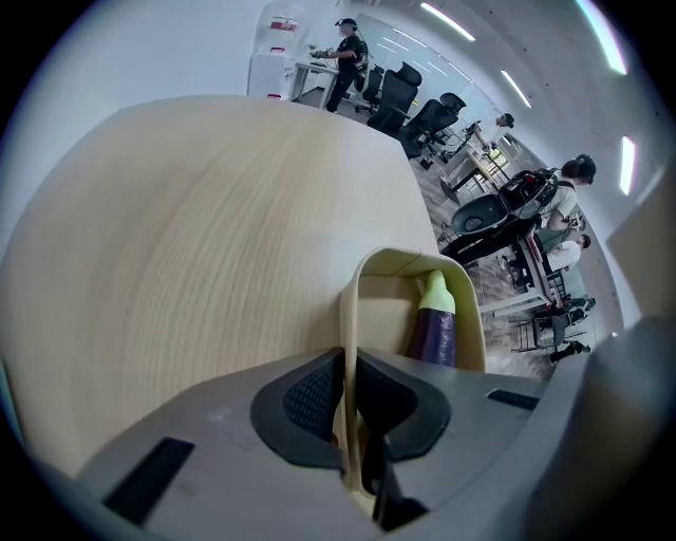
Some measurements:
The surface at column 219, row 191 lies at roughly 0.129 metres from the camera.
Along the optical axis, the surface at column 488, row 257 lies beyond the surface at column 407, row 149 by 0.694 metres.
In this image, the depth of the surface at column 311, row 201 is roughly 0.164 metres.
Of the surface at column 392, row 133 and the surface at column 238, row 258, the one farther from the camera is the surface at column 392, row 133.
Judging by eye, the surface at column 481, row 201 is 0.935 metres from the camera.
A string stretched from the surface at column 392, row 133 to the surface at column 219, row 191 would measure 1.839 metres.
The Euclidean distance from the surface at column 488, row 257 to the surface at column 238, row 258 measures 3.013 metres.
The surface at column 407, row 149 and the surface at column 311, row 201 sit about 1.691 metres from each other.
